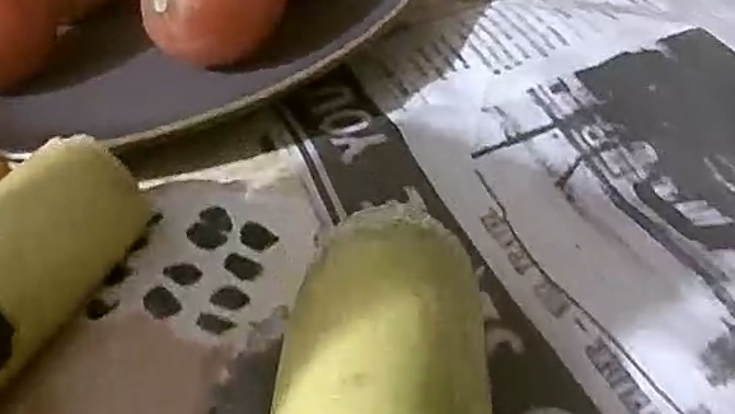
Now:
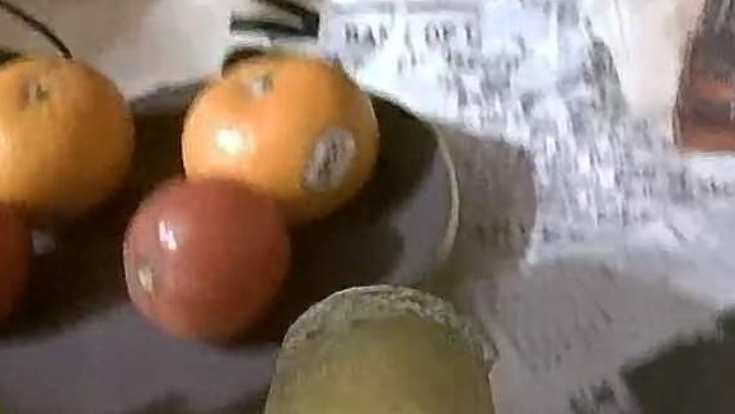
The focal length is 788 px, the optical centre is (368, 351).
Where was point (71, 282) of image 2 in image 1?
[87, 52]
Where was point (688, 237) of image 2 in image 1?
out of view
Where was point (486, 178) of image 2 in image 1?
out of view
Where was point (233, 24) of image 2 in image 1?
out of view
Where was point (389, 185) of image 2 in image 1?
out of view
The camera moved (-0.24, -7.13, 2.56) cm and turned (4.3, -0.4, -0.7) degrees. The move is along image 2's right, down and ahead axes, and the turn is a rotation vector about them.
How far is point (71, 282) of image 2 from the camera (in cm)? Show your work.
Match in image 1: (87, 52)
Lens distortion: too large to triangulate
Estimated depth ≈ 25.5 cm
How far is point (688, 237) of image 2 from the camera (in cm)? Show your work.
Match in image 1: out of view, so can't triangulate
Estimated depth ≈ 24.0 cm
